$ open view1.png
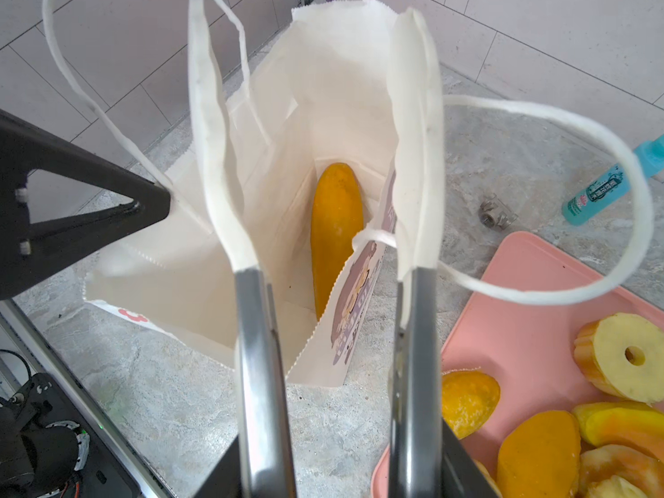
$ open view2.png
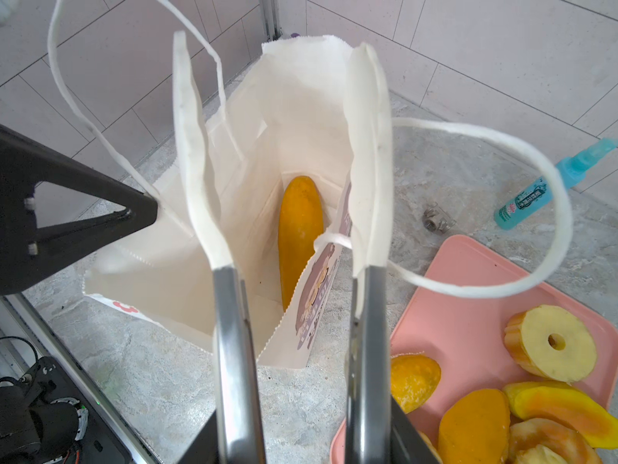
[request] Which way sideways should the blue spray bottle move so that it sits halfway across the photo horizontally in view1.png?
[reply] Left.
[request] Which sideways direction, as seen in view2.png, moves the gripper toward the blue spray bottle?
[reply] Right.
